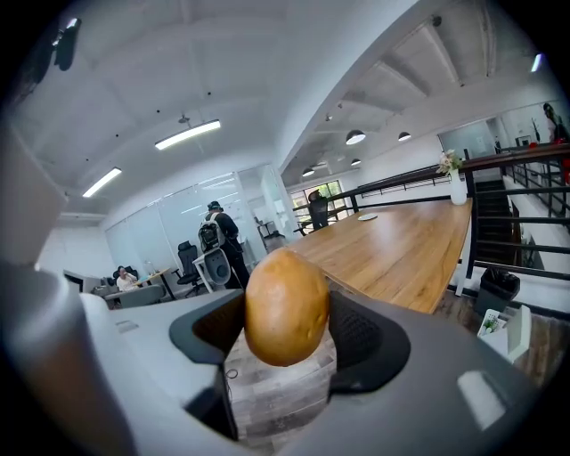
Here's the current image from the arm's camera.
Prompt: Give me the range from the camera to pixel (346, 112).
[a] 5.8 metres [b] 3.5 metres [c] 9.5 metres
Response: b

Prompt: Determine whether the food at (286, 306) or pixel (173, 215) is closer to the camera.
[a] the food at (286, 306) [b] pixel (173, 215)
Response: a

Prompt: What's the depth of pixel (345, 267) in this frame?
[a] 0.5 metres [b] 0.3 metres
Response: a

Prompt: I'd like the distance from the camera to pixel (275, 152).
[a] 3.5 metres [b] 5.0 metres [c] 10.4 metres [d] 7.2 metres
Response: a

